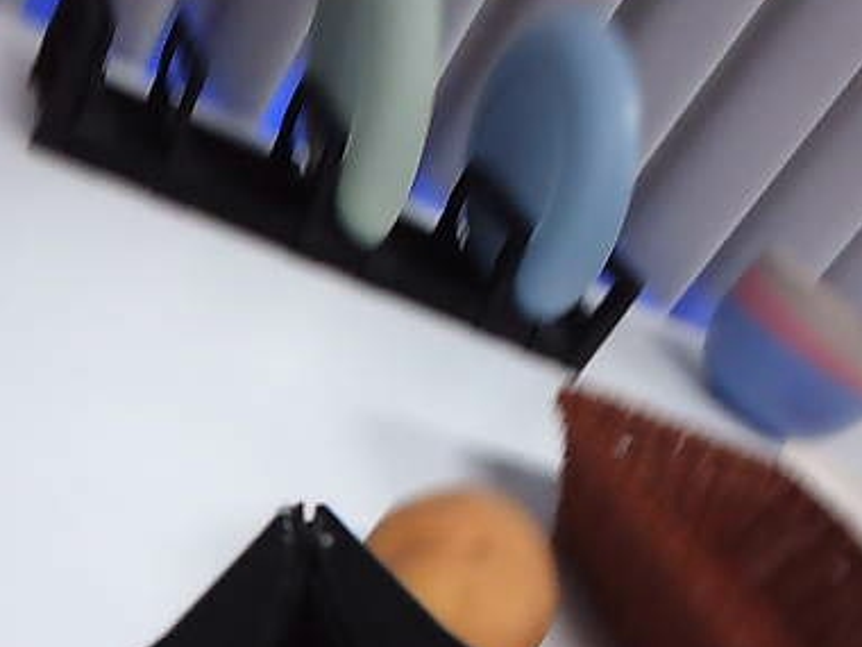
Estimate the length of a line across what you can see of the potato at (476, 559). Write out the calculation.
Actual size ≈ 5.9 cm
Edges: (415, 498), (548, 631)
Apparent size = √((548 - 415)² + (631 - 498)²) = 188 px
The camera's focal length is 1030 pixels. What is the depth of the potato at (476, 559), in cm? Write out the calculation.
Distance from the camera = focal length · actual size / apparent size = 1030 · 5.9 / 188 = 32.3 cm
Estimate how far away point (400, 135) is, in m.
0.578
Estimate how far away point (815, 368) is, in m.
0.796
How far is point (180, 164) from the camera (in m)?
0.592
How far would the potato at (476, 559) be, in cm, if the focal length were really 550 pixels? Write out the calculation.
Distance from the camera = focal length · actual size / apparent size = 550 · 5.9 / 188 = 17.3 cm
